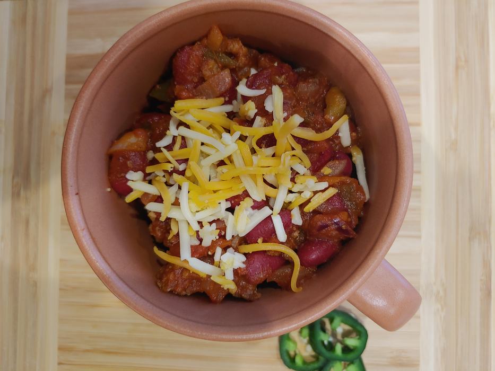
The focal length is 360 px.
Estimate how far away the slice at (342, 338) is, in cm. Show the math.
Endpoints: (309, 335), (367, 335)
Actual span ~ 3.0 cm
Apparent span = 367 - 309 = 58 px
Distance from the camera = focal length * actual span / apparent span = 360 * 3.0 / 58 = 18.6 cm
